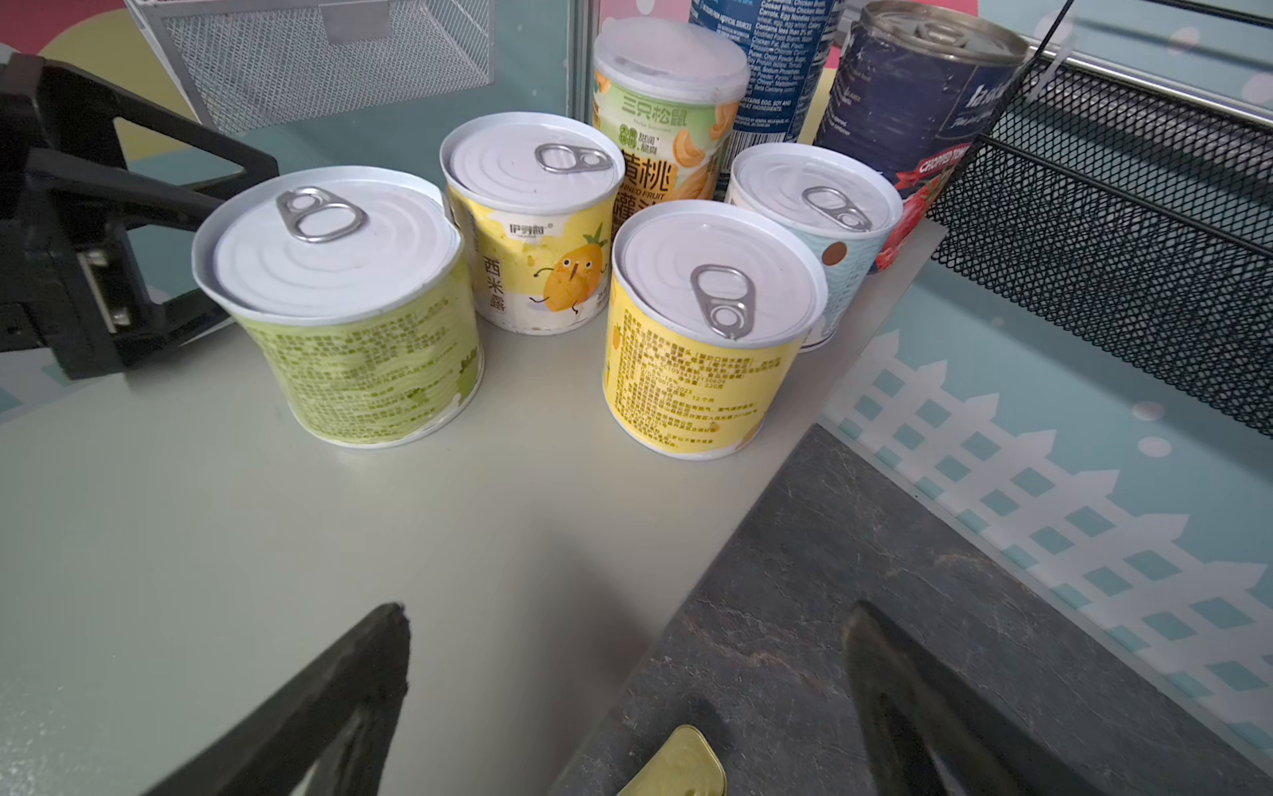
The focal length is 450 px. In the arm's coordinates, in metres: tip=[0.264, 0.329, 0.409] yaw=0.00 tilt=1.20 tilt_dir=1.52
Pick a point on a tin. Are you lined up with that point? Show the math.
Tin: at (324, 255)
Going straight down, the gripper lands at: (601, 683)
Gap right in the image ≈ -0.093 m
Gap up in the image ≈ 0.094 m
Image right, in the arm's axes = (cos(yaw), sin(yaw)) = (cos(0.00), sin(0.00)) = (1.000, 0.000)
Image up, in the arm's axes = (-sin(yaw), cos(yaw)) = (0.000, 1.000)
Move = gap right × image right + gap up × image up = -0.093 × (1.000, 0.000) + 0.094 × (0.000, 1.000) = (-0.093, 0.094) m
Goal = tip + move = (0.264, 0.329) + (-0.093, 0.094) = (0.171, 0.423) m
Distance to move = √((-0.093)² + 0.094²) = 0.132 m
Lined up (within 0.02 m)? 0.132 ≥ 0.02, so no
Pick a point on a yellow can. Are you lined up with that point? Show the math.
Yellow can: at (532, 170)
Going straight down, the gripper lands at: (601, 683)
Gap right in the image ≈ -0.037 m
Gap up in the image ≈ 0.156 m
Image right, in the arm's axes = (cos(yaw), sin(yaw)) = (cos(0.00), sin(0.00)) = (1.000, 0.000)
Image up, in the arm's axes = (-sin(yaw), cos(yaw)) = (0.000, 1.000)
Move = gap right × image right + gap up × image up = -0.037 × (1.000, 0.000) + 0.156 × (0.000, 1.000) = (-0.037, 0.156) m
Goal = tip + move = (0.264, 0.329) + (-0.037, 0.156) = (0.227, 0.485) m
Distance to move = √((-0.037)² + 0.156²) = 0.160 m
Lined up (within 0.02 m)? 0.160 ≥ 0.02, so no
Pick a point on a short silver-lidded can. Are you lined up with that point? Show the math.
Short silver-lidded can: at (824, 194)
Going straight down, the gripper lands at: (601, 683)
Gap right in the image ≈ 0.090 m
Gap up in the image ≈ 0.163 m
Image right, in the arm's axes = (cos(yaw), sin(yaw)) = (cos(0.00), sin(0.00)) = (1.000, 0.000)
Image up, in the arm's axes = (-sin(yaw), cos(yaw)) = (0.000, 1.000)
Move = gap right × image right + gap up × image up = 0.090 × (1.000, 0.000) + 0.163 × (0.000, 1.000) = (0.090, 0.163) m
Goal = tip + move = (0.264, 0.329) + (0.090, 0.163) = (0.354, 0.492) m
Distance to move = √(0.090² + 0.163²) = 0.186 m
Lined up (within 0.02 m)? 0.186 ≥ 0.02, so no
